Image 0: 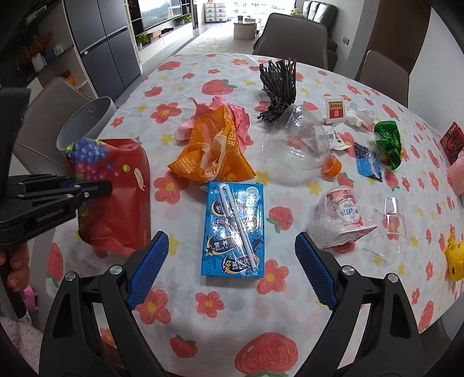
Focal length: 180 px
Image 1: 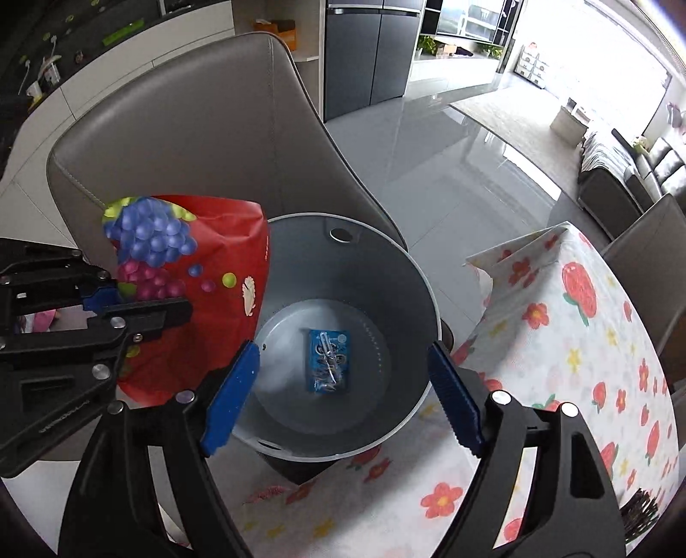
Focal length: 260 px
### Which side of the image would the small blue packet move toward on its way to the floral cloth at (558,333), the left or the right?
Right.

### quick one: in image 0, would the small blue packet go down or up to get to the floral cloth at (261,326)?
Down.

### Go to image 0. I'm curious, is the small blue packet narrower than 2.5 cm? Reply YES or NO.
NO.

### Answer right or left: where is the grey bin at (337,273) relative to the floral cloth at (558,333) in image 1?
Left.

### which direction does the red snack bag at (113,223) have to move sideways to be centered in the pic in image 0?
Right.

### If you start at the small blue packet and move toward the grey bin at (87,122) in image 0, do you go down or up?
Up.

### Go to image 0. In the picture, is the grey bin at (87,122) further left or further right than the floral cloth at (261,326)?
Left.

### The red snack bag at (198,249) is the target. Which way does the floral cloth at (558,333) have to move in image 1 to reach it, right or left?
Left.

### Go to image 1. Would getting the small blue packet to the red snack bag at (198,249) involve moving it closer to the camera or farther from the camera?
Closer.

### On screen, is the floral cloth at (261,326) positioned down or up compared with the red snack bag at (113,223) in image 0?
Down.

